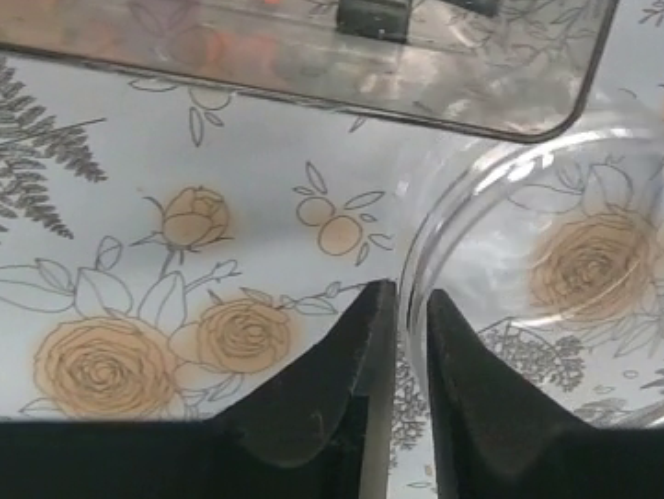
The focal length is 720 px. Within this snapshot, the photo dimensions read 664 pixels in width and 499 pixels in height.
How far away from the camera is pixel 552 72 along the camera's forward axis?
181mm

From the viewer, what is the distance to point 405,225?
0.659 feet

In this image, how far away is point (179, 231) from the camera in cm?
19.9

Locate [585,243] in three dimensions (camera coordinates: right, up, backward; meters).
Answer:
(0.075, 0.002, -0.206)

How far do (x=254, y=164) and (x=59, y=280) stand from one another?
0.206 feet

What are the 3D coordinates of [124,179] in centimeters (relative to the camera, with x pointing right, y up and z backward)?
(-5.3, 1.8, -19.1)

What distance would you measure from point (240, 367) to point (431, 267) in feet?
0.211

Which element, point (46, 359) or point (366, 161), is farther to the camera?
point (46, 359)

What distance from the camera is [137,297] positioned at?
20.8cm

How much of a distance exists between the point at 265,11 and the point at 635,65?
0.316ft

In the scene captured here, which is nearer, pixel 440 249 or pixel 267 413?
pixel 267 413

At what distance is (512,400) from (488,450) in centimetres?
2.2

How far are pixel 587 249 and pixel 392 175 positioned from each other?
0.064m

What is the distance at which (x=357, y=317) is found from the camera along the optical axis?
0.402 ft

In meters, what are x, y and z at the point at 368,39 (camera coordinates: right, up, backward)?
(0.009, 0.051, -0.175)

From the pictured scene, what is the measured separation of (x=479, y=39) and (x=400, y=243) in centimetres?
6.0

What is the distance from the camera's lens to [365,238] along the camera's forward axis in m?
0.202

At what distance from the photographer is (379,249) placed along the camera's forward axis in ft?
0.670

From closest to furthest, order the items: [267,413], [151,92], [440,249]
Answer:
[267,413], [151,92], [440,249]

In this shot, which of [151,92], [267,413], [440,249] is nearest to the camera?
[267,413]

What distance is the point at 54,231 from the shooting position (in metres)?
0.197

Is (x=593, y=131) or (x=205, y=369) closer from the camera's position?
(x=593, y=131)

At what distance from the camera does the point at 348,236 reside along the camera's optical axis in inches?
7.94
